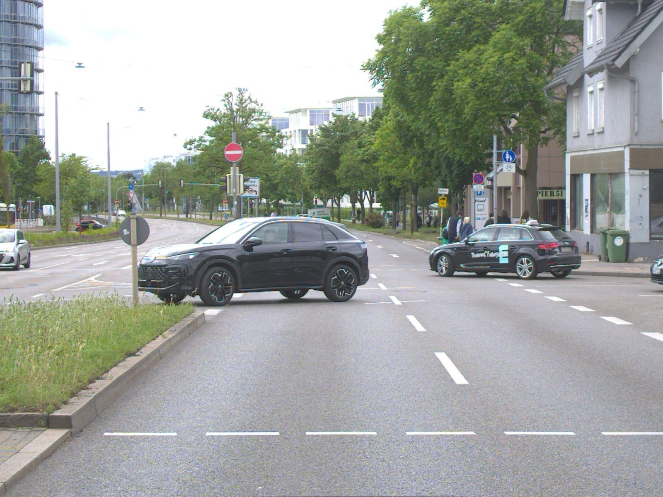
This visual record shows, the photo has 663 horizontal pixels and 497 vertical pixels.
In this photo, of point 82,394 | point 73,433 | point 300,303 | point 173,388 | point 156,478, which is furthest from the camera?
point 300,303

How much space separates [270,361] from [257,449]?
18.3 feet

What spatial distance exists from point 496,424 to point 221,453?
2.46 metres

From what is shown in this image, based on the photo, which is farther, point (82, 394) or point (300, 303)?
point (300, 303)

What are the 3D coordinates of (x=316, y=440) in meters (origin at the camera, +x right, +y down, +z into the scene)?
(-0.10, 1.32, 9.81)

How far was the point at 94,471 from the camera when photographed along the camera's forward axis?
8.64 meters

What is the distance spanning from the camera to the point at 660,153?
1710 inches

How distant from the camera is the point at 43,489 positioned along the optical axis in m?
8.07

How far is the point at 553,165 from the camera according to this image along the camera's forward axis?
74.3 meters

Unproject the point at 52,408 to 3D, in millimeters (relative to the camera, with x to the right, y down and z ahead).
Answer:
(-1970, 1127, 10079)

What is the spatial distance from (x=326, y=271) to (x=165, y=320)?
28.4ft

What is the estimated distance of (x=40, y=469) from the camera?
337 inches

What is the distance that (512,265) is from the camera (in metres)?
36.7

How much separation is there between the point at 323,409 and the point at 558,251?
989 inches

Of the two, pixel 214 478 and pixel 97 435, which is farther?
pixel 97 435

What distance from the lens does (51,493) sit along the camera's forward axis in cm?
791

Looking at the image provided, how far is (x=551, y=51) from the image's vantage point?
195 feet

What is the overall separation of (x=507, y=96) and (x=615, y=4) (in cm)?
1124

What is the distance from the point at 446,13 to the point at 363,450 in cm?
5332

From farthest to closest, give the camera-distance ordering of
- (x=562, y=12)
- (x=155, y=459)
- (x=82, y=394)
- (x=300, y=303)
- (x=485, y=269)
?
(x=562, y=12) > (x=485, y=269) > (x=300, y=303) > (x=82, y=394) > (x=155, y=459)

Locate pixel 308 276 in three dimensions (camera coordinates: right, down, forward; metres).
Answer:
(-0.41, 0.51, 25.49)

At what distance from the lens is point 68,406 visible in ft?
33.4

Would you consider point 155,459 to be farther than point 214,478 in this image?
Yes
